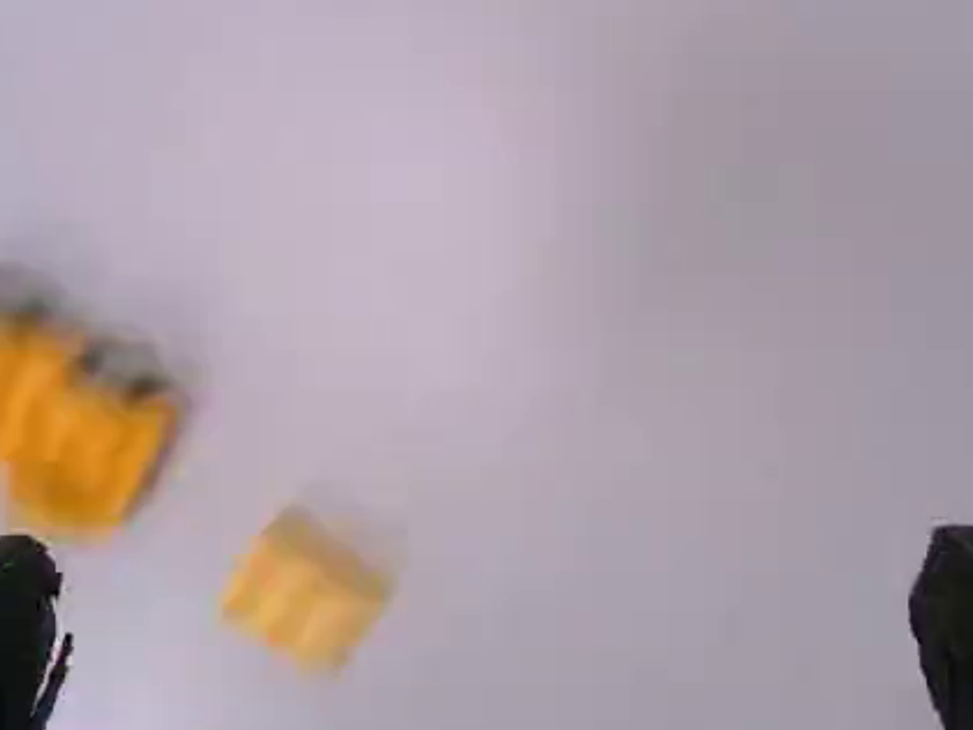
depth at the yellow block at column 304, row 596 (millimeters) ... 319
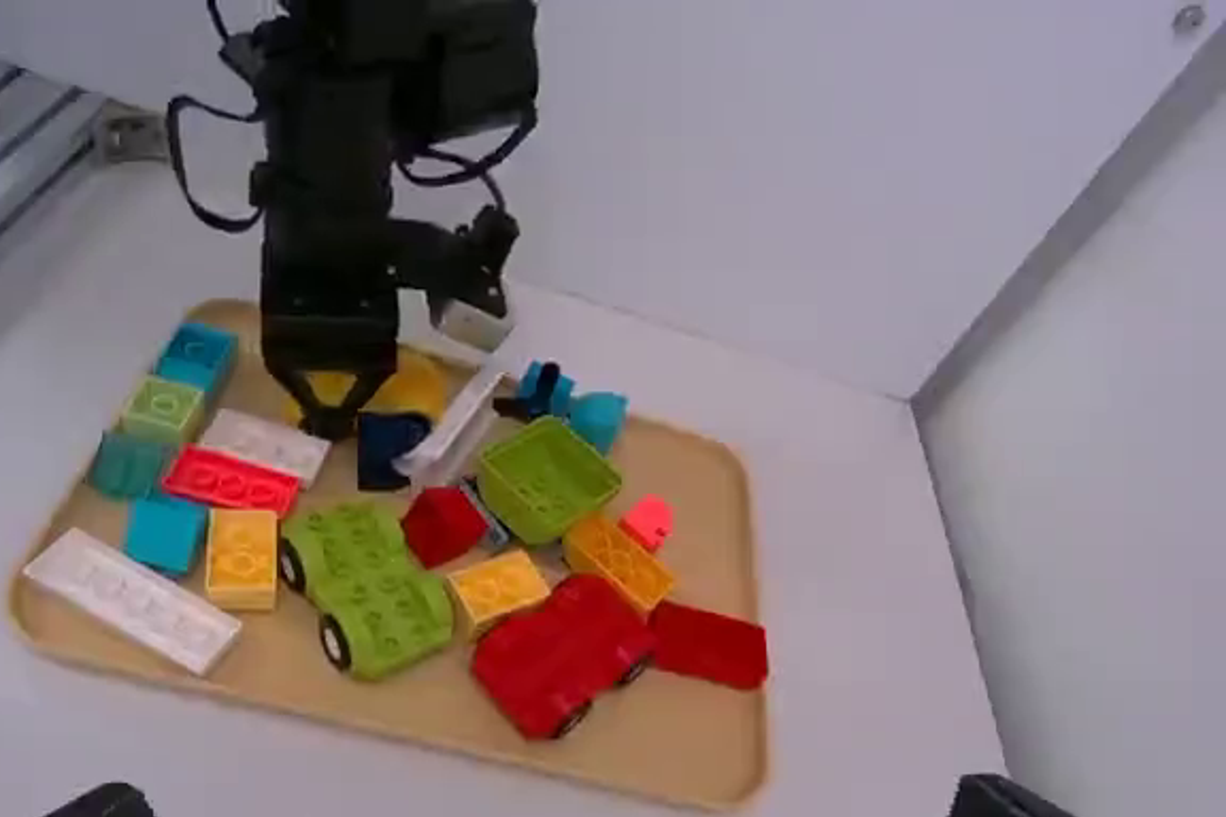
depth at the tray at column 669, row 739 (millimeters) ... 437
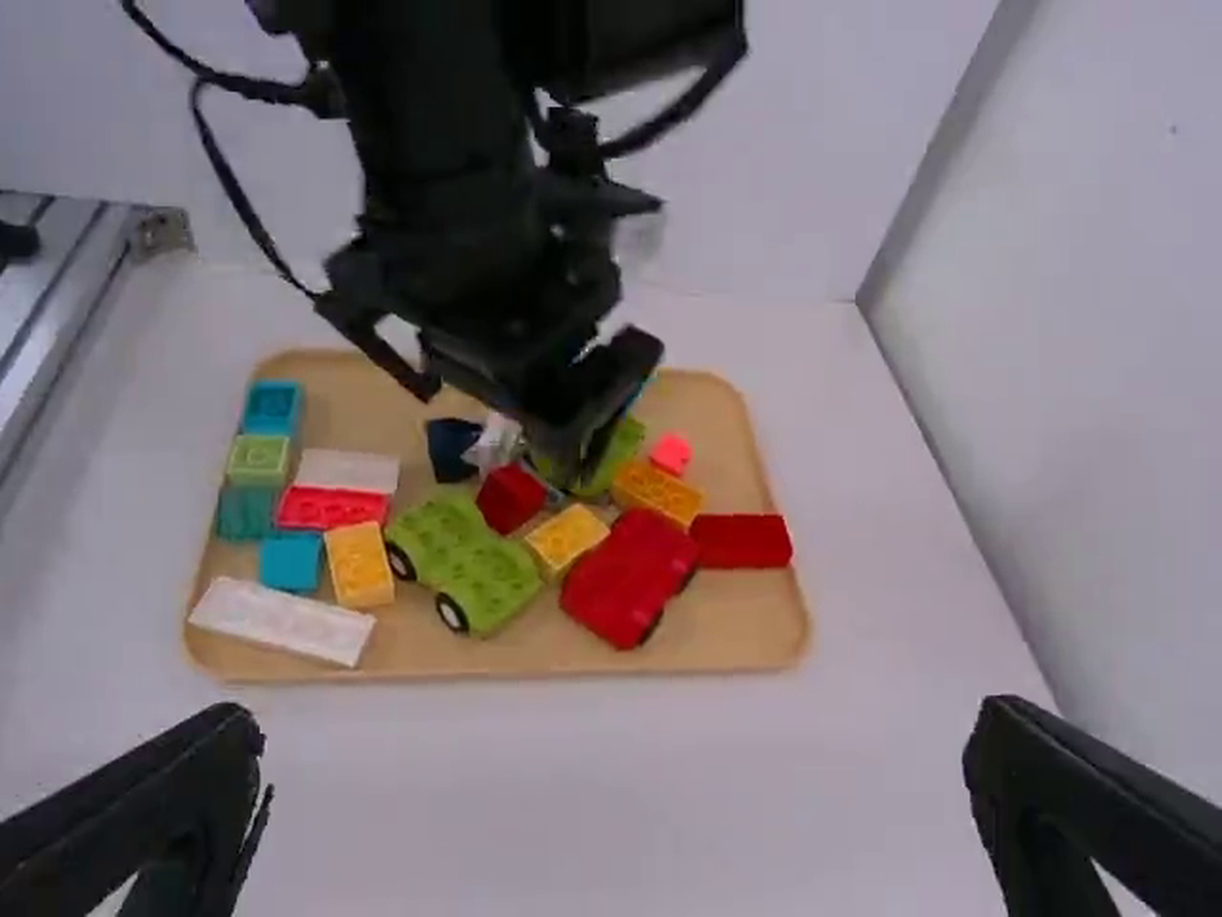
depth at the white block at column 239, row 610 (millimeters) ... 424
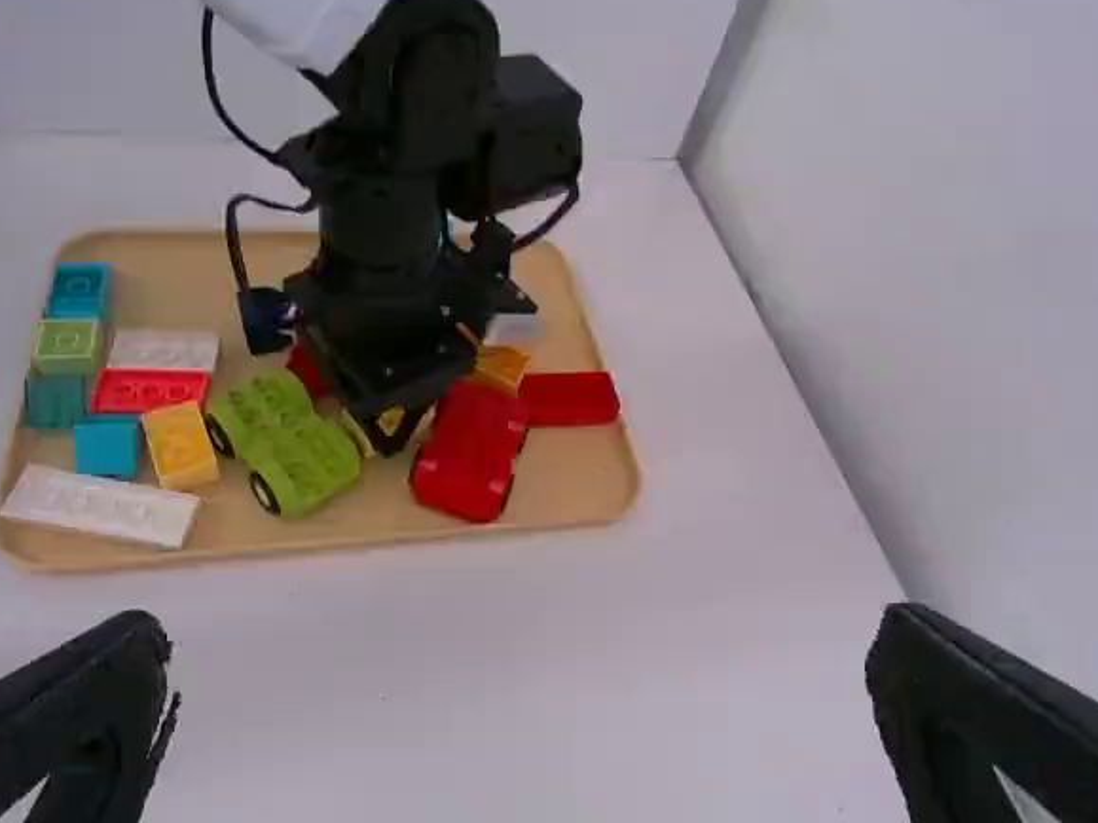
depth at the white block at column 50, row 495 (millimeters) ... 407
